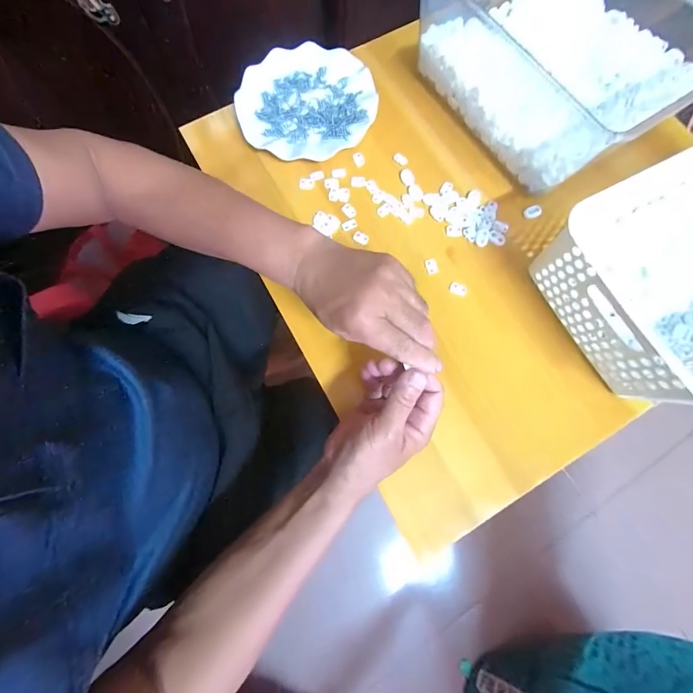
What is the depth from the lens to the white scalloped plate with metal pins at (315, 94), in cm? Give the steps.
Edge pixels: (234, 101), (378, 101)
True size across the line of sight ≈ 19.6 cm
Size in pixels = 378 − 234 = 144 px
Focal length ≈ 350 px
Distance from the camera = focal length × true size ÷ size in pixels = 350 × 19.6 ÷ 144 = 47.6 cm
